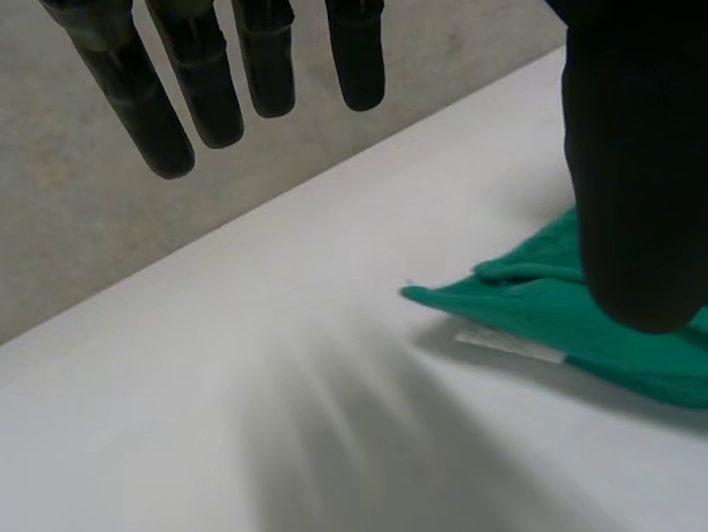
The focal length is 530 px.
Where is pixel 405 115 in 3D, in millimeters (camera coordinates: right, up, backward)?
(69, 201, -706)

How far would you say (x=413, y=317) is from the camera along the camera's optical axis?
30.4 centimetres

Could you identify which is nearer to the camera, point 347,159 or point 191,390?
point 191,390

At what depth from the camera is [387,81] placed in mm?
684

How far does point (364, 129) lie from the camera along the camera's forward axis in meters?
0.69

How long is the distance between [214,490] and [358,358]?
0.318ft

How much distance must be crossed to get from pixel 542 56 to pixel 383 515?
0.73 meters

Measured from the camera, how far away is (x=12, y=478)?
0.33 metres

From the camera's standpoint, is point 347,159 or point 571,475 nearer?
point 571,475

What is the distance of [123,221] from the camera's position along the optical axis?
627 millimetres

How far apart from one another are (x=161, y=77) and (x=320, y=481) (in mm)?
519

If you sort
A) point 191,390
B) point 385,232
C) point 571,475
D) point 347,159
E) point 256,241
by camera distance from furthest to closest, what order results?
point 347,159 → point 256,241 → point 385,232 → point 191,390 → point 571,475

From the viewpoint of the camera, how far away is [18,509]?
30.0 cm

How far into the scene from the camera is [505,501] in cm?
18.3

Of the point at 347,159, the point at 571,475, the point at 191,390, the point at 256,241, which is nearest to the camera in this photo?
the point at 571,475

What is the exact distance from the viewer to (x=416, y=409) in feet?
0.78

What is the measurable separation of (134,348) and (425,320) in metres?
0.26

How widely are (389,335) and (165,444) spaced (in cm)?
13.8

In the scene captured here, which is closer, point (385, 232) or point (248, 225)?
point (385, 232)

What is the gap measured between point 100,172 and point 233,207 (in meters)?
0.15

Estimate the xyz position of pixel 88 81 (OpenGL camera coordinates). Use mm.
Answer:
(-288, 200, -575)

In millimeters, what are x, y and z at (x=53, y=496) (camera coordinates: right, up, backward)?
(-167, -128, -296)

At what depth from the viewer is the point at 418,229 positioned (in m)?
0.41
